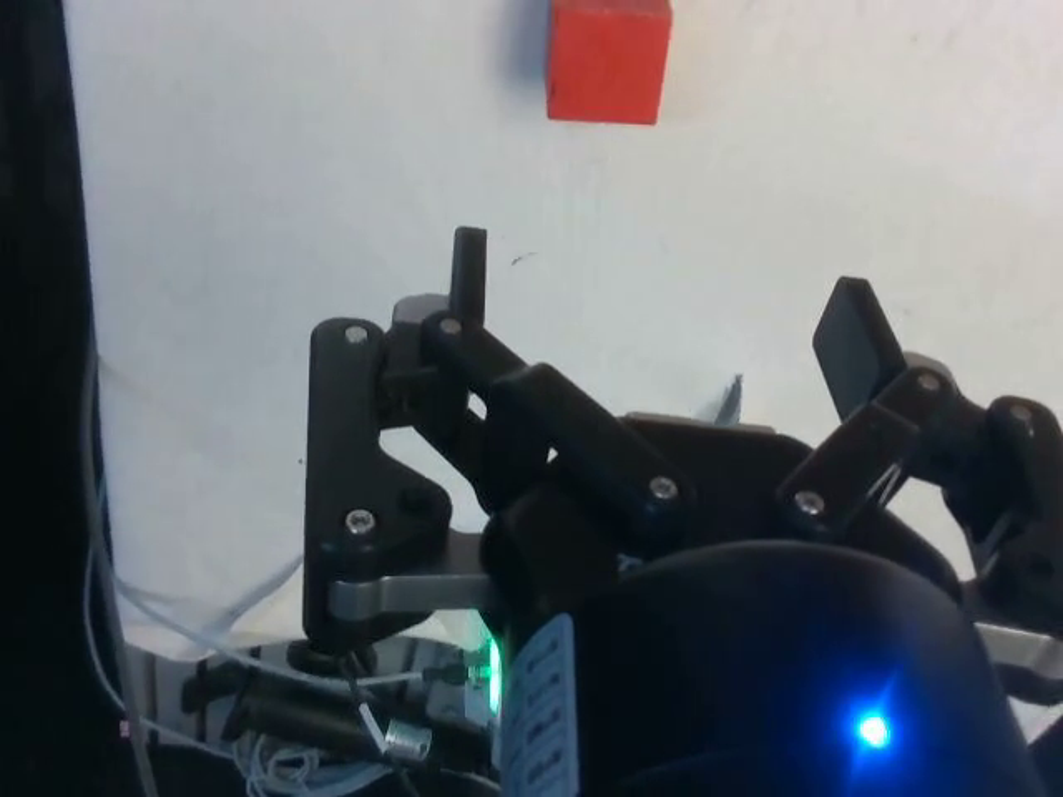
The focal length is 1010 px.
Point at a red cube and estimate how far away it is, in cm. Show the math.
Location: (610, 62)
Opposite edges: (546, 56), (666, 63)
Size in pixels = sqrt((666 - 546)**2 + (63 - 56)**2) = 120 px
Actual size ~ 5.1 cm
Depth = focal length * actual size / size in pixels = 1010 * 5.1 / 120 = 42.9 cm
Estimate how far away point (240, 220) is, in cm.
53.8
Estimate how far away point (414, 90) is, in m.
0.49
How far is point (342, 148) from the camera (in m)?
0.51
